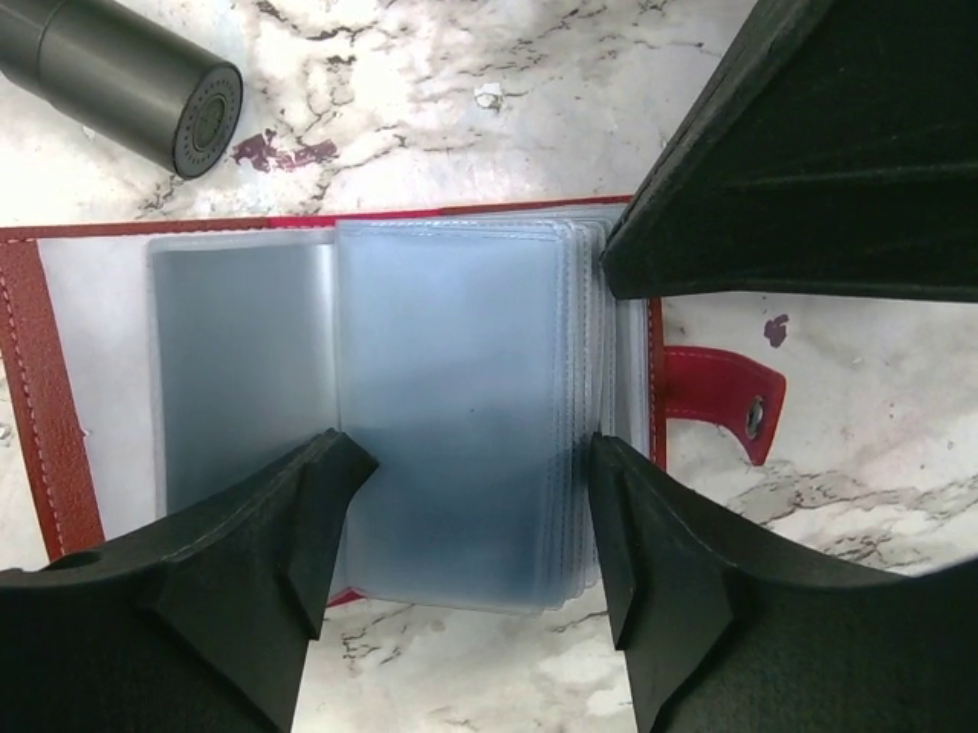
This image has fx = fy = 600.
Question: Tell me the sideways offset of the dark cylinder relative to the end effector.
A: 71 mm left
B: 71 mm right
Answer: A: 71 mm left

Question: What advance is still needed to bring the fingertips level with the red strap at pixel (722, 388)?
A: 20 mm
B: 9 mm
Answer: A: 20 mm

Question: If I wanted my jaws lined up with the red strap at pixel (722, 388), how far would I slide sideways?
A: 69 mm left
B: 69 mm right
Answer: B: 69 mm right

